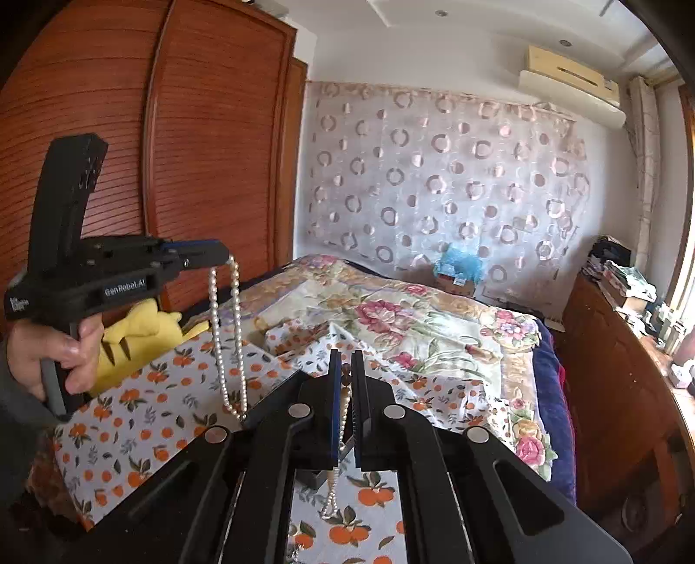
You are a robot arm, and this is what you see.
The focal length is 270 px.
Q1. The yellow plush toy at x=139, y=334: more than 1000 mm from the lens or not? Yes or no?
A1. No

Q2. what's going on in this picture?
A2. someone is using hand-held grippers to handle strings of beads over a bed in a bedroom with wooden furniture.

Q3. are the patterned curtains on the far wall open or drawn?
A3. they're drawn closed.

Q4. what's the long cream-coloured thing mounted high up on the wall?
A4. it's an air conditioner.

